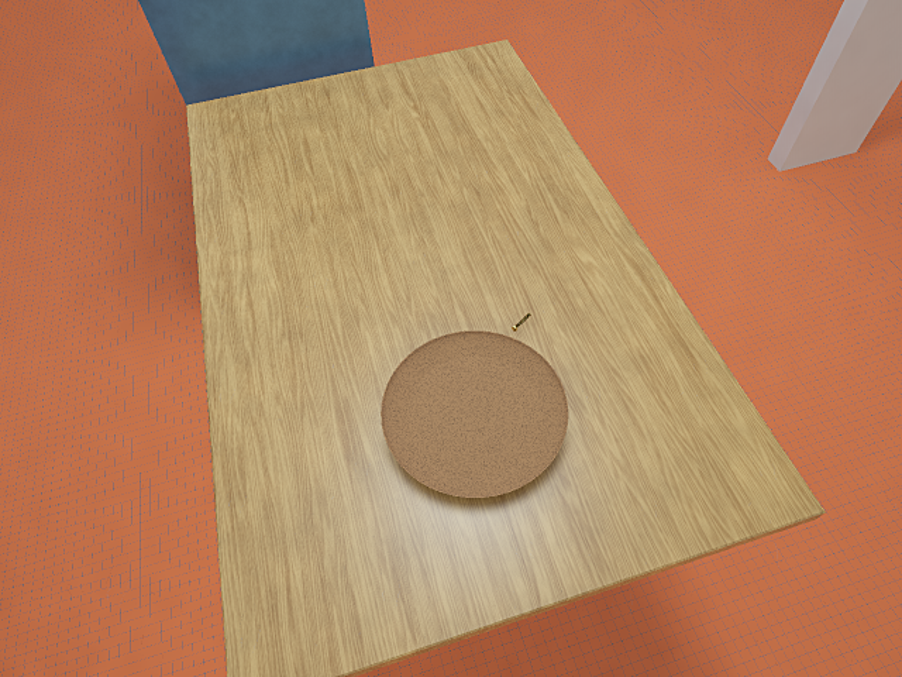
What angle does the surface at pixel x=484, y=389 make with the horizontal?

approximately 0°

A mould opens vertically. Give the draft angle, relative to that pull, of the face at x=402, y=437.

approximately 69°

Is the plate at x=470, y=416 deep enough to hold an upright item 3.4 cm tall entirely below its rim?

no

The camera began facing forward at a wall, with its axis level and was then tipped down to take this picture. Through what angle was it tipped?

approximately 55°

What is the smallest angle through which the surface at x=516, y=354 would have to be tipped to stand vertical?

approximately 65°

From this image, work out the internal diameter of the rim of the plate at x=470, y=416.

approximately 23.4 cm

